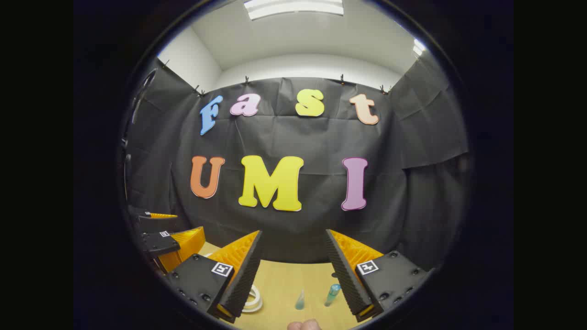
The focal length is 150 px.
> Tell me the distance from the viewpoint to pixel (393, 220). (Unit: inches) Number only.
29.7
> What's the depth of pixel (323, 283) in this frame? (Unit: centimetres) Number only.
55.2
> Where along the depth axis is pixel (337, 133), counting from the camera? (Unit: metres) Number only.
0.843
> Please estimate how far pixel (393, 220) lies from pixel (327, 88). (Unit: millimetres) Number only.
1124
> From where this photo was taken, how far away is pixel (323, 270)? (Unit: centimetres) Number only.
69.9
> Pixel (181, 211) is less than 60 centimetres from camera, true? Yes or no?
no
